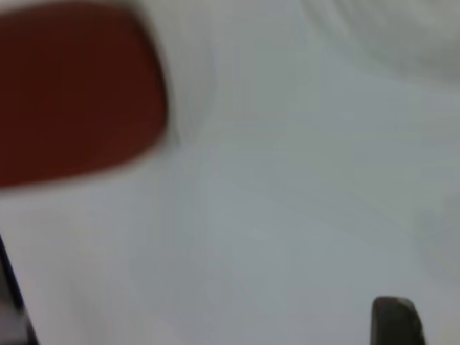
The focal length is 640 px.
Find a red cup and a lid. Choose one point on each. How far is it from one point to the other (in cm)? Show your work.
Red cup: pixel (57, 89), depth ≈ 27.8 cm
Lid: pixel (401, 5), depth ≈ 17.7 cm
Gap across the image ≈ 13.1 cm
Depth gap = 27.8 − 17.7 = 10.1 cm
Total distance = √(gap across the image² + depth gap²) = √(13.1² + 10.1²) = 16.5 cm
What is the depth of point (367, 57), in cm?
19.4
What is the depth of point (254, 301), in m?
0.311
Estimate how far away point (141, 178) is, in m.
0.382
